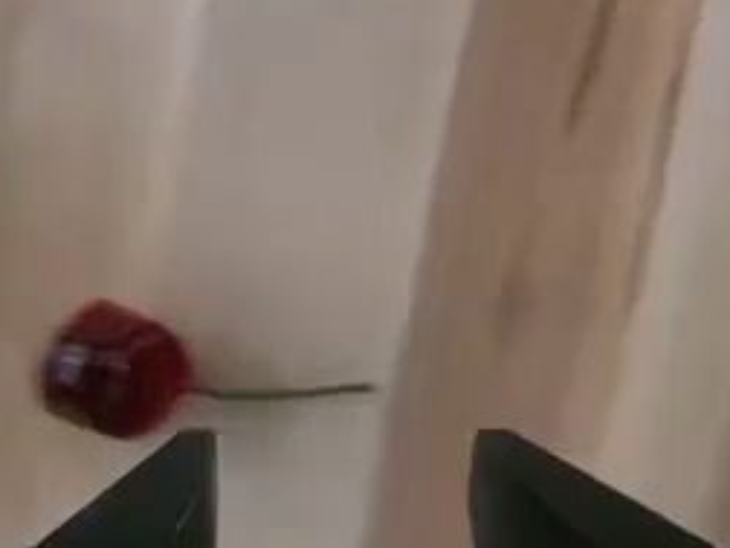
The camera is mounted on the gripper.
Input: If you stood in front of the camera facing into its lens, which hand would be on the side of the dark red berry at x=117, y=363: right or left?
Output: right
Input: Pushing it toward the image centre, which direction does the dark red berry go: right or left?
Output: right
